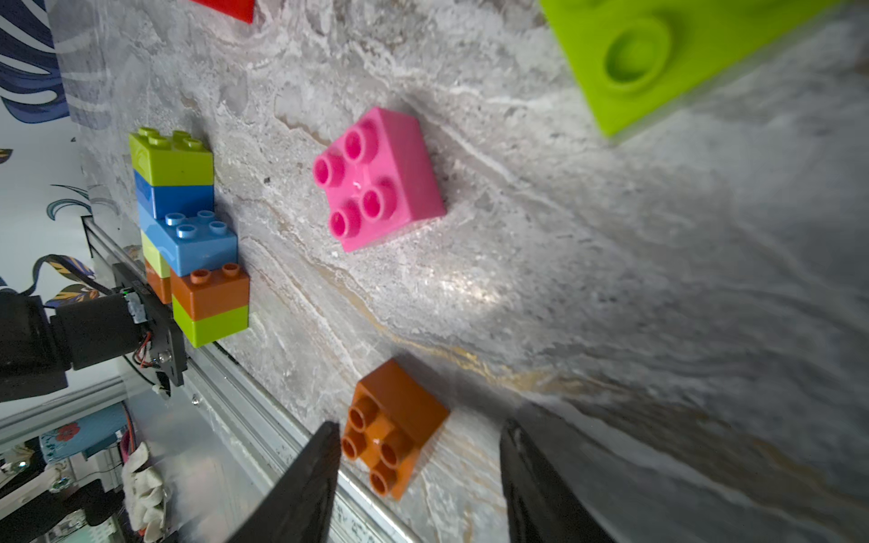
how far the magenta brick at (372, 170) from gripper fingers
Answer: 78 mm
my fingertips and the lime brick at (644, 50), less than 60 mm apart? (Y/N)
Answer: N
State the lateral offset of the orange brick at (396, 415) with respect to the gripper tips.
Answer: 9 mm left
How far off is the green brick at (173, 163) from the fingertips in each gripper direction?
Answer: 142 mm left, 60 mm up and 114 mm forward
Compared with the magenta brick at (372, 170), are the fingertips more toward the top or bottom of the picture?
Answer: bottom
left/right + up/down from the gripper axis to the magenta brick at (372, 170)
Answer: 15 mm left and 72 mm up
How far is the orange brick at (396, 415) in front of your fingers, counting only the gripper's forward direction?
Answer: 10 mm
